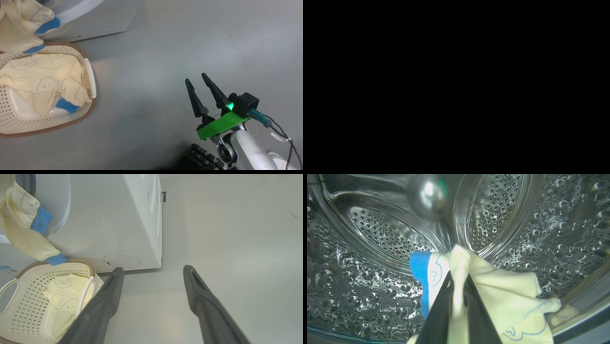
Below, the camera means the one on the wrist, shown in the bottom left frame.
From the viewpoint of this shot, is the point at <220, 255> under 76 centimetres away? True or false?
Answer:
true
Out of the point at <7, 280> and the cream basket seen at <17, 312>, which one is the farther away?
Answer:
the point at <7, 280>
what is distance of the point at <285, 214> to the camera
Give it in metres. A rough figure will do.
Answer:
0.54 metres
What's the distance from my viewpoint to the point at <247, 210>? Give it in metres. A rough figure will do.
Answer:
0.59 metres
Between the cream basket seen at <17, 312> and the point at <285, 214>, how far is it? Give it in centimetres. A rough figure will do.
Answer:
98 centimetres
